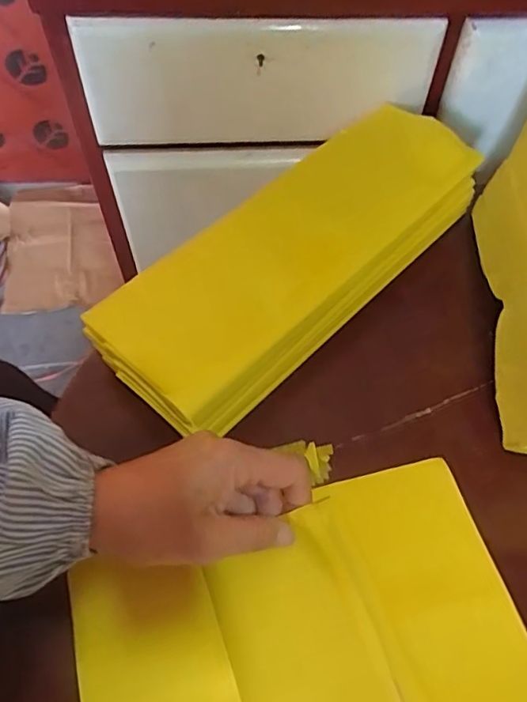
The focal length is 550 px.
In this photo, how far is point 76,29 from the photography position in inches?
18.76

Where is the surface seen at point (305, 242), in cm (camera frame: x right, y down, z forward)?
(3.2, -8.4, 42.6)

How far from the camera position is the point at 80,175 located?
1239mm

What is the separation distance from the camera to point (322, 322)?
1.409ft

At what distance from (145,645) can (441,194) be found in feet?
1.34

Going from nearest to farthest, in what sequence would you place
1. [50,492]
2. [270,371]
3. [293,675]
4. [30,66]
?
[50,492], [293,675], [270,371], [30,66]

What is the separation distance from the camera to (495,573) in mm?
357

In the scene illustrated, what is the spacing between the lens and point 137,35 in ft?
1.59

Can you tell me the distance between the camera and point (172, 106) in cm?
54.6

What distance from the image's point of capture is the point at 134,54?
0.50 metres

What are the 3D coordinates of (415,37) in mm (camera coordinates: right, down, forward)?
(136, -280, 491)

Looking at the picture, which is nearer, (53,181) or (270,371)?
(270,371)

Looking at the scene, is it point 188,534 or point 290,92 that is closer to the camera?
point 188,534

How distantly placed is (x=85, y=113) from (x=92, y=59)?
0.07 metres

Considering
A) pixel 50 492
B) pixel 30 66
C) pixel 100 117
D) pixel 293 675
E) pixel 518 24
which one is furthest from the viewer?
pixel 30 66

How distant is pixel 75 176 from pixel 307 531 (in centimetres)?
112.7

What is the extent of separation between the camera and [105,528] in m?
0.29

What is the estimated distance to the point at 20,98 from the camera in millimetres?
1071

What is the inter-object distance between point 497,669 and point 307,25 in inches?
20.19

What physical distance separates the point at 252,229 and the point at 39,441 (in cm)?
23.0

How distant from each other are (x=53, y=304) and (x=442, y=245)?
852 millimetres

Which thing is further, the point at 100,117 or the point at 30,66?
the point at 30,66

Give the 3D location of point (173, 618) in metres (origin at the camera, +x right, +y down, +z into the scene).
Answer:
(-0.055, 0.165, 0.340)
